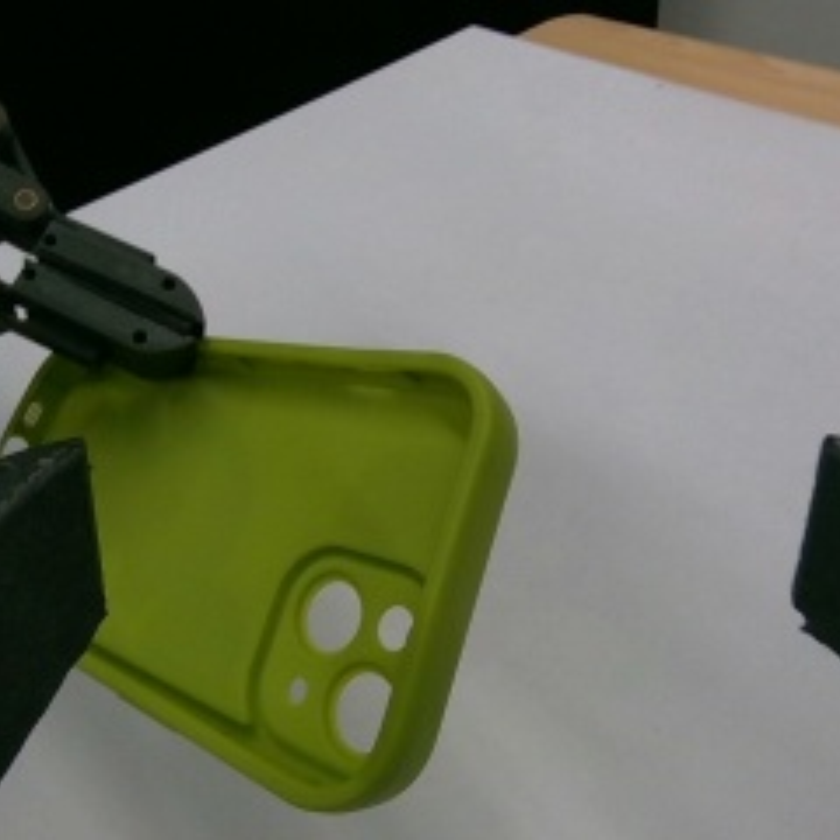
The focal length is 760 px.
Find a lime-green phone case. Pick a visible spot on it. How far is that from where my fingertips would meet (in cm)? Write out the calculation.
Where the fingertips would meet: pixel (436, 463), depth ~ 11.2 cm
Lime-green phone case: pixel (302, 470), depth ~ 15.0 cm
Forward = object depth - fingertip depth = 15.0 - 11.2 = 3.8 cm
Right of the fingertips ~ -2.3 cm
Down from the fingertips ~ 0.4 cm
Straight-line distance = sqrt(forward**2 + right**2 + down**2) = sqrt(3.8**2 + (-2.3)**2 + 0.4**2) = 4.5 cm
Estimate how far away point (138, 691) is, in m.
0.147
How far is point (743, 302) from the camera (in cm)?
31.6
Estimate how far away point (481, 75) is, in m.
0.535
